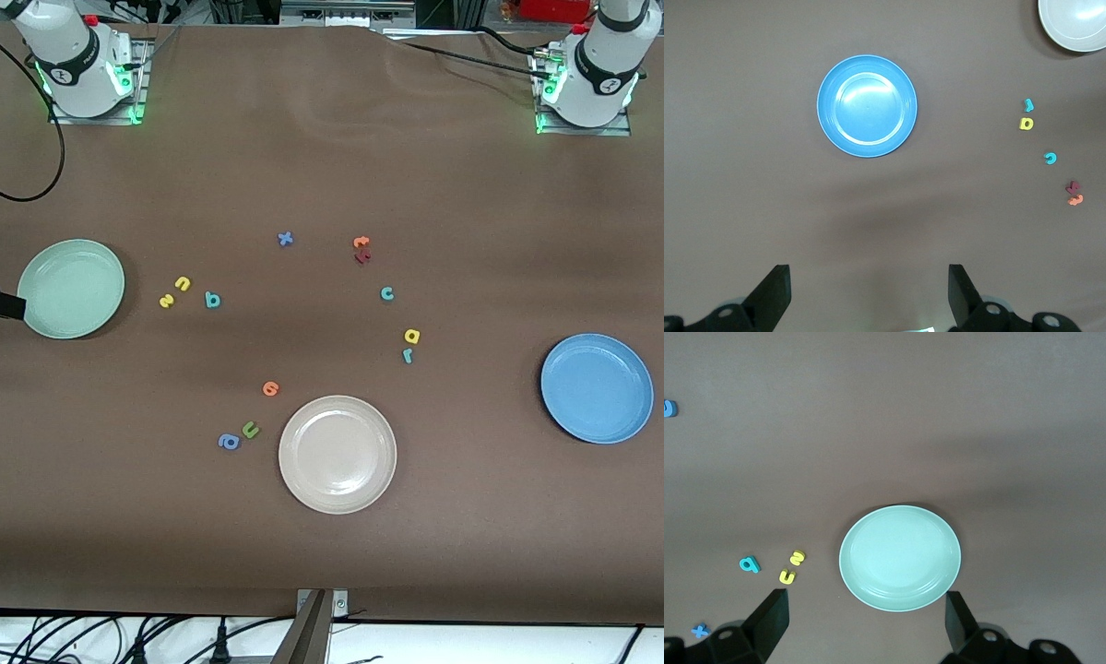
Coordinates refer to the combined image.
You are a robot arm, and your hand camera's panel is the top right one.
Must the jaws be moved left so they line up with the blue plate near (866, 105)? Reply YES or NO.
YES

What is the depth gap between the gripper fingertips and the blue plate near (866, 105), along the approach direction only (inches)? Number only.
16

